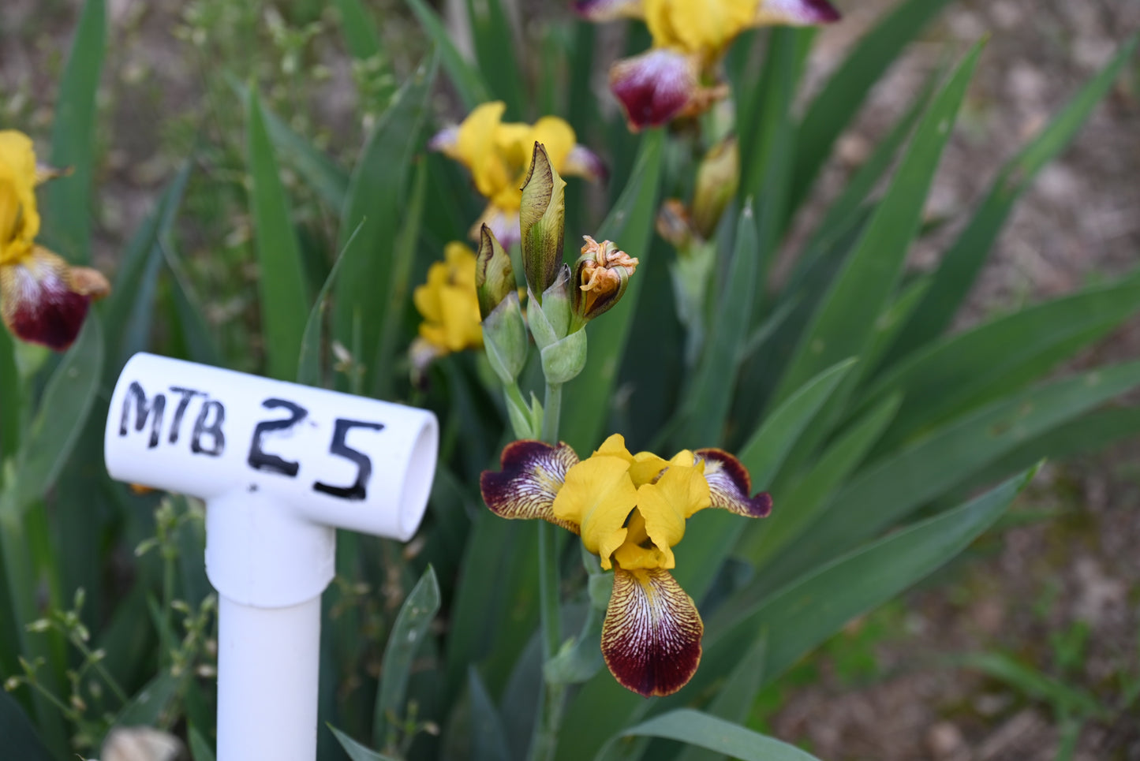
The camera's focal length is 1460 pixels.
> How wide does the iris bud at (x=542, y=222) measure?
Approx. 0.4 in
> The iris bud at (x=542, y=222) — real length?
Approx. 1.4 in
